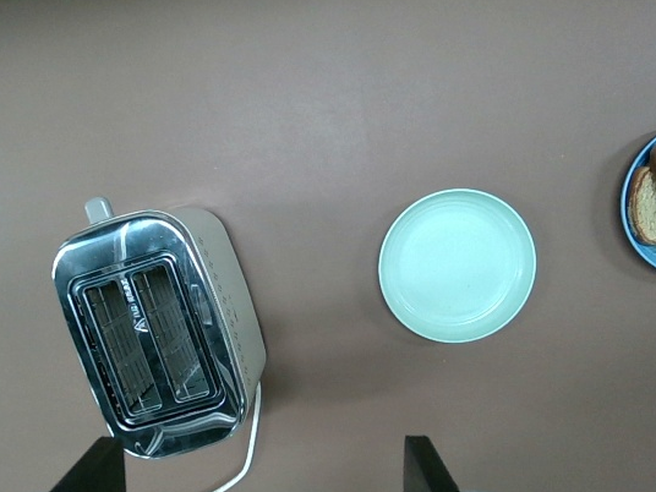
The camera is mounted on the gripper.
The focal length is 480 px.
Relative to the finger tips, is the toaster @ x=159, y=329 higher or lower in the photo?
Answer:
higher
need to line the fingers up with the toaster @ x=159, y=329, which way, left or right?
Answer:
left
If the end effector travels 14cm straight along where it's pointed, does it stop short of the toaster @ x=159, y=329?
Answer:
yes
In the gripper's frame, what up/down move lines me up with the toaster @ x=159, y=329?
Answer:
3.0cm down
